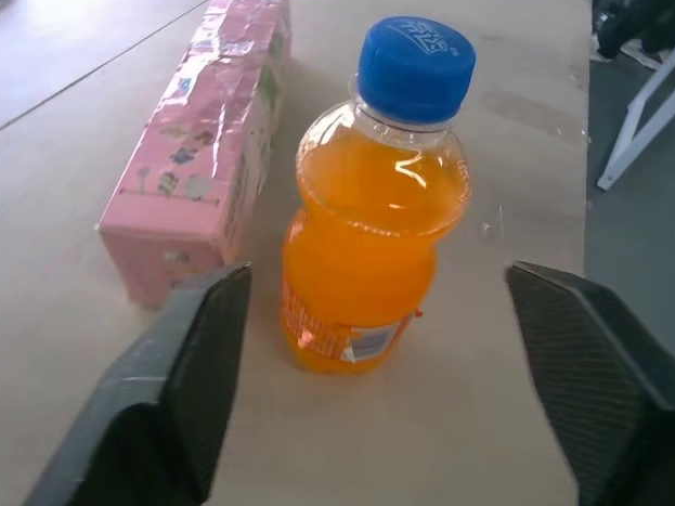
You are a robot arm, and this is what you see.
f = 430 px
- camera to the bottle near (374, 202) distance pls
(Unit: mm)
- It's about 115 millimeters away.
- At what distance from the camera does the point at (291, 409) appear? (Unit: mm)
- Somewhere near 177 millimeters.
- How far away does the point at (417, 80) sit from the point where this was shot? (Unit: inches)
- Estimated at 3.6 inches.
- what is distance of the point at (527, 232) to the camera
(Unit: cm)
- Roughly 26.2 centimeters from the viewpoint.
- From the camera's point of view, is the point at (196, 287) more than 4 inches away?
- no
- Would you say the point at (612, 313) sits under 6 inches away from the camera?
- yes
